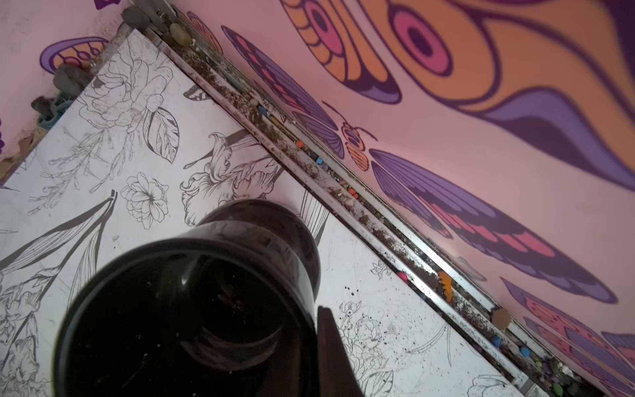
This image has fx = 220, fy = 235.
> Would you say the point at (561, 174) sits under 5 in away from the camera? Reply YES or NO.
YES
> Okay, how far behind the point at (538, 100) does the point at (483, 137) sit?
Relative to the camera, the point at (483, 137) is deeper than the point at (538, 100) by 1.0 in.
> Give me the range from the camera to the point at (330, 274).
Measured from the camera, the point at (330, 274) is 10.1 in away.
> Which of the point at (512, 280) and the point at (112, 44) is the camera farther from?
As for the point at (512, 280) and the point at (112, 44), the farther away is the point at (112, 44).
